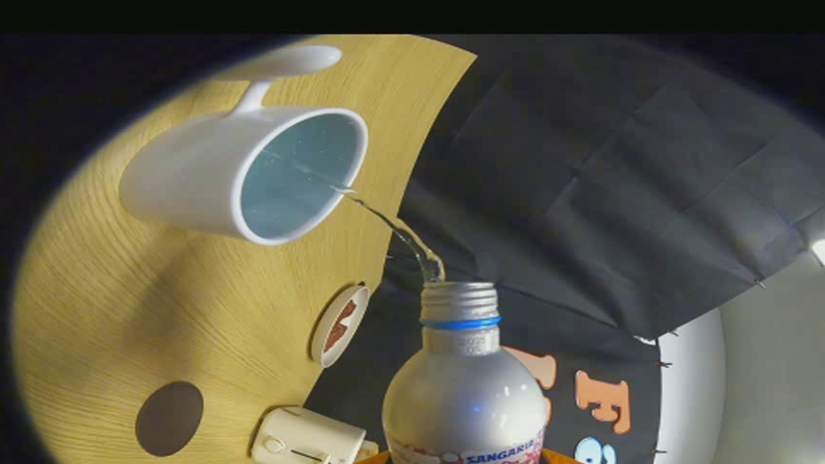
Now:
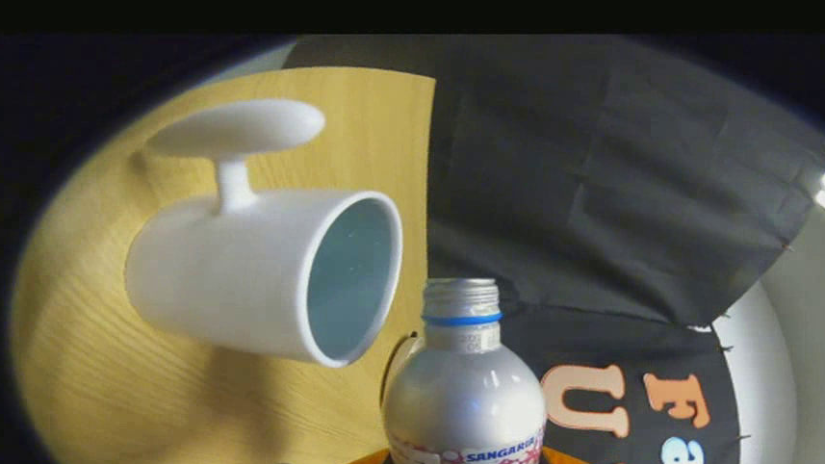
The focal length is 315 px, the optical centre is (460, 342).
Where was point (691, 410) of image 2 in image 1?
[614, 415]
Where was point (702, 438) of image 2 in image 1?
[618, 444]
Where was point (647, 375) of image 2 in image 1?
[580, 373]
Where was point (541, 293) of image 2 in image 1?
[499, 272]
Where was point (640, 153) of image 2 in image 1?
[643, 164]
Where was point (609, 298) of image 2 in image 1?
[565, 291]
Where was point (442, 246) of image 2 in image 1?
[415, 207]
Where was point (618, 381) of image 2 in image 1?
[550, 372]
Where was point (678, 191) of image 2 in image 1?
[668, 208]
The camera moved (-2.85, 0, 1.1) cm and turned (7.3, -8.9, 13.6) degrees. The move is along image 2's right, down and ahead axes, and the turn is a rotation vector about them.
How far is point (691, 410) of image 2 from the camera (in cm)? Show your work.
Same point in image 1: (614, 415)
Lens distortion: too large to triangulate
Depth by eye: about 85.6 cm
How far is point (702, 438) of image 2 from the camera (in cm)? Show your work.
Same point in image 1: (618, 444)
Lens distortion: too large to triangulate
Depth by eye: about 79.8 cm
